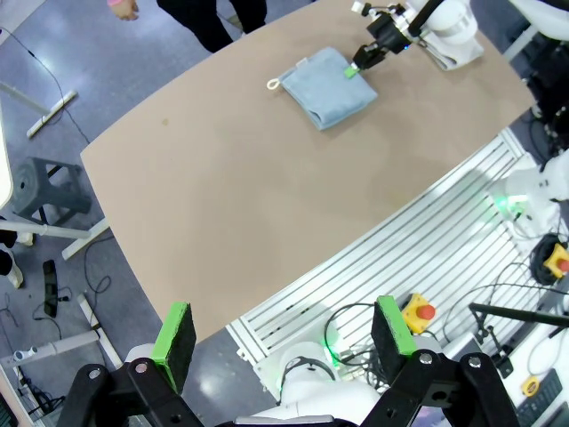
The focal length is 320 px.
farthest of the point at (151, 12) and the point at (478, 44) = point at (151, 12)
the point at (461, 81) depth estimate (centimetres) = 72.6
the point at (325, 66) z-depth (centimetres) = 72.4
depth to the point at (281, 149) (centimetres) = 72.8
